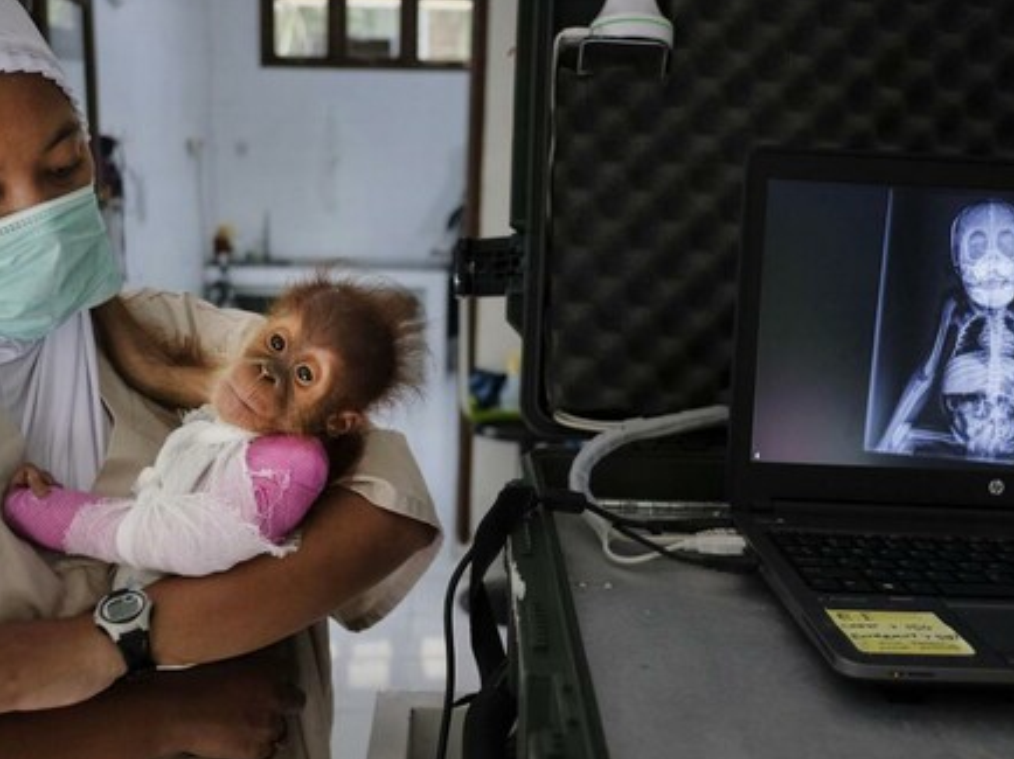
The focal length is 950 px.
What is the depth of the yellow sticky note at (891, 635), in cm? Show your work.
Endpoints: (825, 610), (975, 653)
True size: about 8.7 cm
Apparent size = sqrt((975 - 825)^2 + (653 - 610)^2) = 156 px
Depth = focal length * true size / apparent size = 950 * 8.7 / 156 = 53.0 cm
